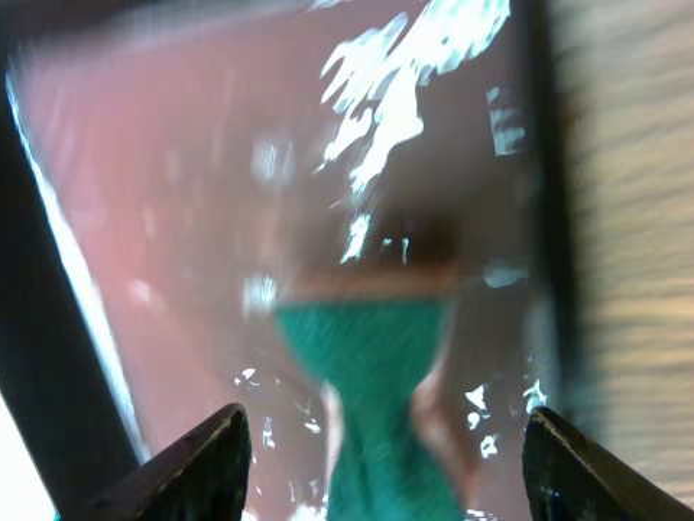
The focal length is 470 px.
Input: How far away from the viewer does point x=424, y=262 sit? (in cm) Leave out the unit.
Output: 15.2
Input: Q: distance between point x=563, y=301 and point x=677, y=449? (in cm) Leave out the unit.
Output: 7.2
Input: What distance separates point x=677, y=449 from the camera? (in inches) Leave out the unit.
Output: 6.2
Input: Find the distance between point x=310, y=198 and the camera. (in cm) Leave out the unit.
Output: 15.4
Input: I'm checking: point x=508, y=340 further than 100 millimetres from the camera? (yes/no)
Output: Yes.
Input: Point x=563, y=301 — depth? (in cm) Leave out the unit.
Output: 14.7
